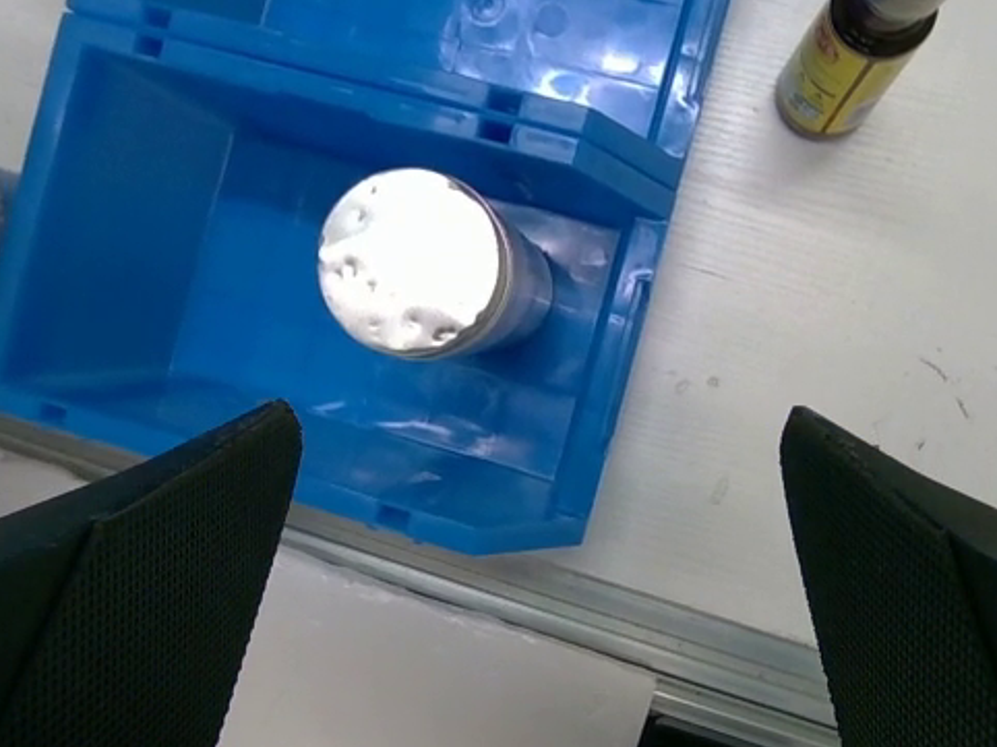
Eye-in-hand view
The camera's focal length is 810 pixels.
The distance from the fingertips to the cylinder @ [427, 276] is 4in.
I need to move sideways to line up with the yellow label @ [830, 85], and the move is 4in to the right.
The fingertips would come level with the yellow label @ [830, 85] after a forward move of 8in.
